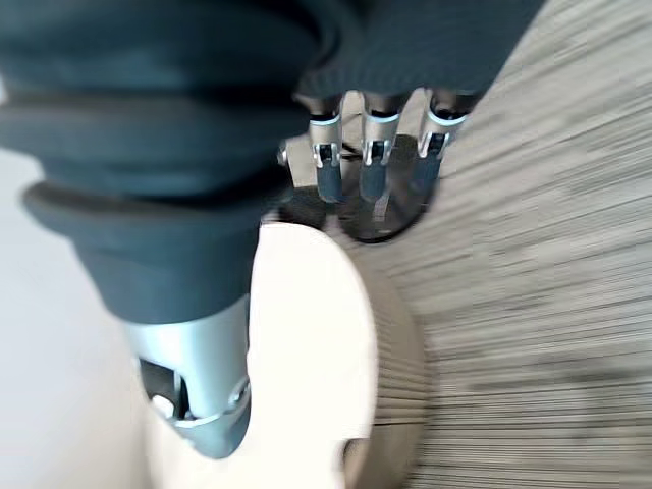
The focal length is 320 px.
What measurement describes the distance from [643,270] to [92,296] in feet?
3.655

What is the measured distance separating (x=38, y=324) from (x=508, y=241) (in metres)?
1.013

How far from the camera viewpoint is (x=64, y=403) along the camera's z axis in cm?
68.4

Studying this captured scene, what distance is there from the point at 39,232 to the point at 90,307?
21.2 cm

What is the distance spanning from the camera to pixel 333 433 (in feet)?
1.533

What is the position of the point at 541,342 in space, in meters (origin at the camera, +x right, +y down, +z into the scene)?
(0.411, 0.146, 0.576)

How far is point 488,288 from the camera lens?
2.153 ft

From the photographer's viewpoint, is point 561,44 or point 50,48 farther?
point 561,44

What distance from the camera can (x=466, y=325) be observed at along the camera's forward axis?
66.4 cm

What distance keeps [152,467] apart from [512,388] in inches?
31.34

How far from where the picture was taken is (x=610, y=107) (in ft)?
1.976

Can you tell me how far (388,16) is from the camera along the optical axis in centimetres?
5.2

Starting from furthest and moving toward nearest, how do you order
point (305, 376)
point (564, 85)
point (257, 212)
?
1. point (564, 85)
2. point (305, 376)
3. point (257, 212)

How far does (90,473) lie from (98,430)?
8.1cm

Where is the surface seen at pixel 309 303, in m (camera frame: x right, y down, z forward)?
(-0.003, 0.076, 0.579)

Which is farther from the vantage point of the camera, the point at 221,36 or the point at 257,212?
the point at 257,212

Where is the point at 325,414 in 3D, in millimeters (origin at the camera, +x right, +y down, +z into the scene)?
(22, 231, 486)

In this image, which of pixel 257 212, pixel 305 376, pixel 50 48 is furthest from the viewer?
pixel 305 376

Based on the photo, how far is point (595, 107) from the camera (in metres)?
0.619

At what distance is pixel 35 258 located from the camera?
0.743 meters

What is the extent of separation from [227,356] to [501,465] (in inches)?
27.15

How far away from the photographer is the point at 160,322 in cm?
6.2

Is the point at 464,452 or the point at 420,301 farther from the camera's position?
the point at 420,301
